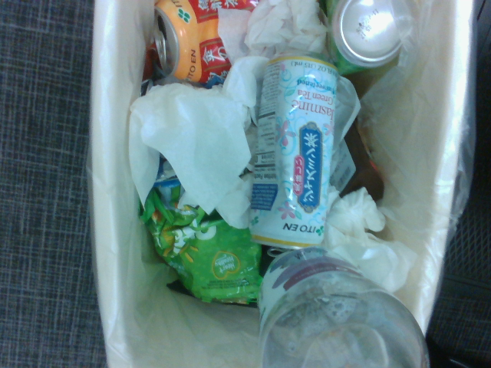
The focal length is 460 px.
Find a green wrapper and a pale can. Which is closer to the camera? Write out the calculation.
Green wrapper: at (213, 260), depth ≈ 38.3 cm
Pale can: at (295, 152), depth ≈ 32.8 cm
Compare the depths: 32.8 < 38.3
Closer: pale can
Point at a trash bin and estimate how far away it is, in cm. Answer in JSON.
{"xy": [115, 230], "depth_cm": 27.3}
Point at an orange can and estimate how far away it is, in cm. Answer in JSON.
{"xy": [186, 42], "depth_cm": 34.6}
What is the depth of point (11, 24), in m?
0.594
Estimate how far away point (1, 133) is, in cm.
62.9
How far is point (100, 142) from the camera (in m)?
0.262
